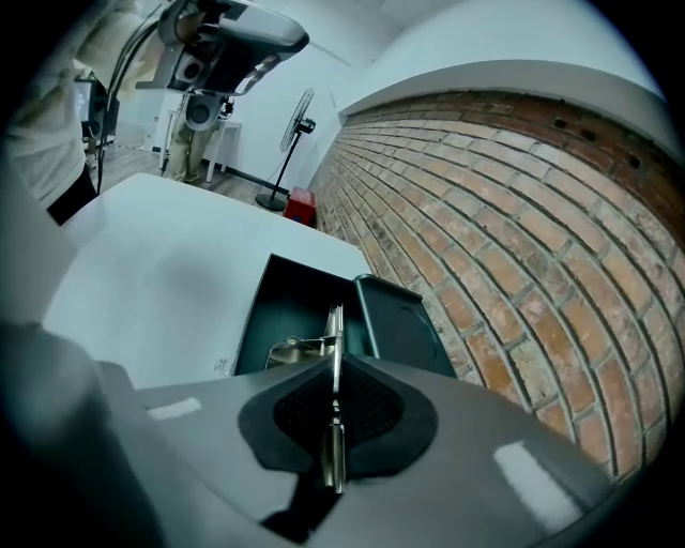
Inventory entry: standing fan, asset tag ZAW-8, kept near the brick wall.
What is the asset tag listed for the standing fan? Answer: ZAW-8
Between the spot at pixel (387, 238) and the raised lid at (401, 321), which is further from where the shot was taken? Answer: I'd go with the spot at pixel (387, 238).
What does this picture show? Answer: A fisheye view from a gripper shows a dark open container on a white table beside a brick wall.
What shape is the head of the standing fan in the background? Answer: Round
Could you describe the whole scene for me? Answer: A gripper reaches toward a dark, open container on a white table, with a shiny metallic object inside it. A brick wall curves along the right side because of the wide-angle lens. In the background there is a standing fan, a red box on the floor, and a person near some robotic equipment.
